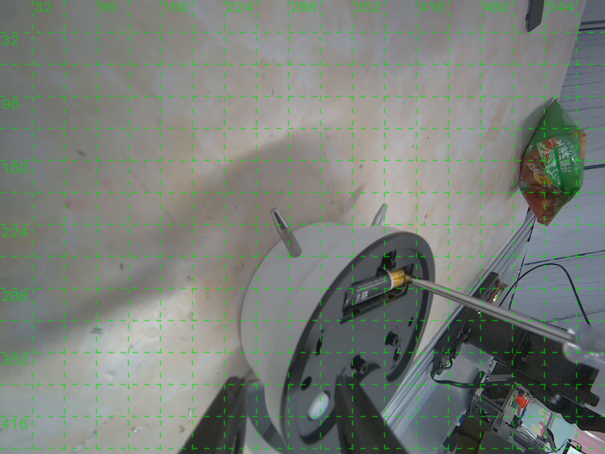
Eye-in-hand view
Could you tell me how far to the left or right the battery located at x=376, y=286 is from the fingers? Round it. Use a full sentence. Measured left/right from the fingertips, the battery located at x=376, y=286 sits 4 cm to the right.
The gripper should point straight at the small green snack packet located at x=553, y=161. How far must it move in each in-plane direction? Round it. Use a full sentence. Lining up the fingers on the small green snack packet located at x=553, y=161 means moving them 34 cm to the right and 3 cm up.
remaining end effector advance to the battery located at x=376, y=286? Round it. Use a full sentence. Depth-wise, along the approach, the battery located at x=376, y=286 lies in front of the fingers by 3 cm.
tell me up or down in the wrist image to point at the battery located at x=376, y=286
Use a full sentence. In this camera frame, the fingers aim at the battery located at x=376, y=286 once they move up.
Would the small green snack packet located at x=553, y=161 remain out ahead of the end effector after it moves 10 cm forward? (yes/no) yes
